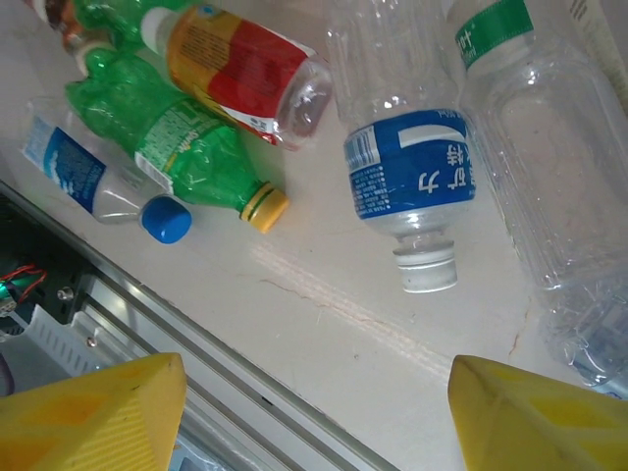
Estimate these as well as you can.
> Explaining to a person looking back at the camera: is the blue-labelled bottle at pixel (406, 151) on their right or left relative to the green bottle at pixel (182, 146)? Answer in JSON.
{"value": "left"}
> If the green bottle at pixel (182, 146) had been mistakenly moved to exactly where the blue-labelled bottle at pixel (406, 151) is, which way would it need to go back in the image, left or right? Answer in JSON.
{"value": "left"}
